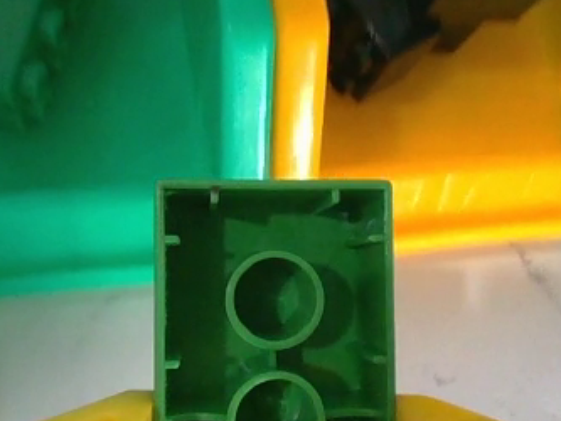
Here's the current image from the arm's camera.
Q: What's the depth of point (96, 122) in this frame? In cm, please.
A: 19.6 centimetres
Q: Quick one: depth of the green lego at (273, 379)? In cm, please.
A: 8.9 centimetres
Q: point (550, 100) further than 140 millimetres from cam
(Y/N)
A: Y
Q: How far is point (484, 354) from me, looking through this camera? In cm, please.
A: 20.4 centimetres
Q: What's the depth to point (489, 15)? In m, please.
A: 0.183 metres
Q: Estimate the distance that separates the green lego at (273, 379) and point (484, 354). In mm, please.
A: 133 millimetres
